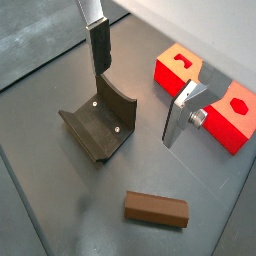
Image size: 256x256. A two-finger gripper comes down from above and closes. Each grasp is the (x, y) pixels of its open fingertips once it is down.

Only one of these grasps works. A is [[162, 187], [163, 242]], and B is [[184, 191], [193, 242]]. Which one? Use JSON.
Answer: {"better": "A", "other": "slips"}

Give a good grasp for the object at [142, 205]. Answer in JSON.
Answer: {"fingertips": [[153, 234], [154, 191]]}

